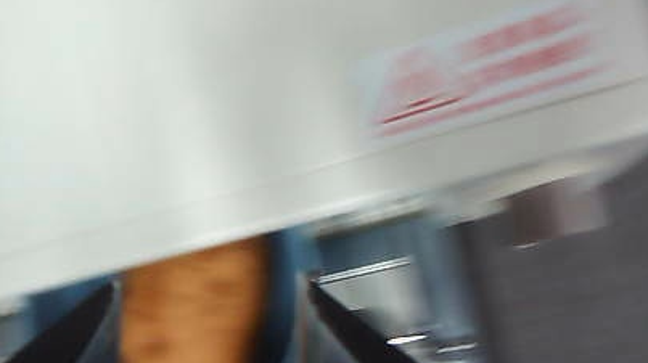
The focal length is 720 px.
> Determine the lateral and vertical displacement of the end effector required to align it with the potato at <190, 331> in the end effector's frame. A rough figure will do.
It's 1 cm to the left and 8 cm down in the gripper's frame.
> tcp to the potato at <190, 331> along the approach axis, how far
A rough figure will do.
11 cm more.
